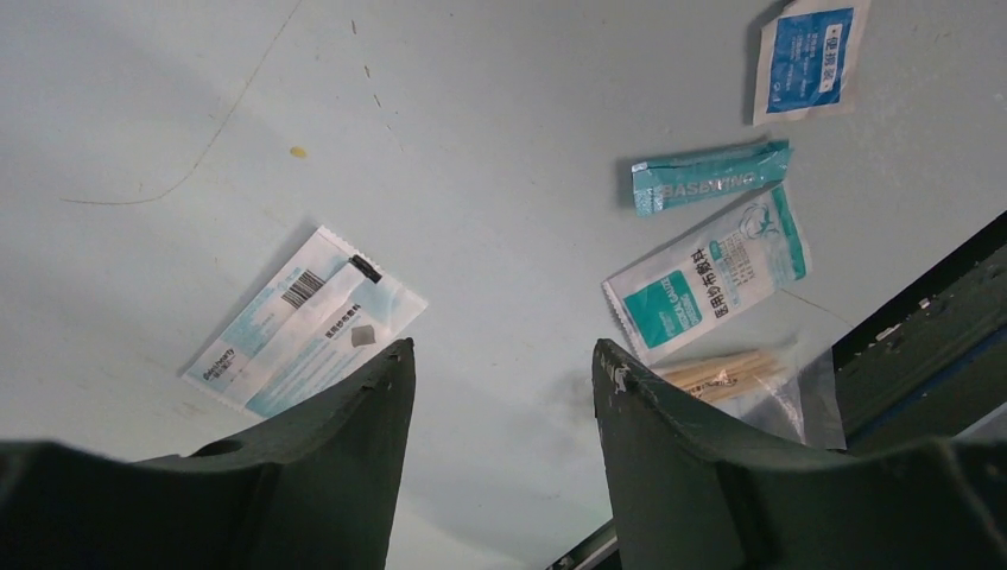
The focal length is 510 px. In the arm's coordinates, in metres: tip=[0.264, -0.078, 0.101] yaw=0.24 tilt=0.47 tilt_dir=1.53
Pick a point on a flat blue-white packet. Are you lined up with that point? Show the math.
Flat blue-white packet: at (304, 320)
Spot straight below the gripper: (474, 246)
Error right in the picture ~ -0.078 m
Error up in the picture ~ -0.030 m
Picture right, in the arm's axes = (cos(yaw), sin(yaw)) = (cos(0.24), sin(0.24)) = (0.971, 0.238)
Picture up, in the arm's axes = (-sin(yaw), cos(yaw)) = (-0.238, 0.971)
Move = error right * picture right + error up * picture up = -0.078 * (0.971, 0.238) + (-0.030) * (-0.238, 0.971) = (-0.069, -0.048) m
New position = tip + move = (0.264, -0.078) + (-0.069, -0.048) = (0.195, -0.126) m
Length of the move = sqrt((-0.069)**2 + (-0.048)**2) = 0.084 m
Lined up (within 0.02 m)? 0.084 >= 0.02, so no
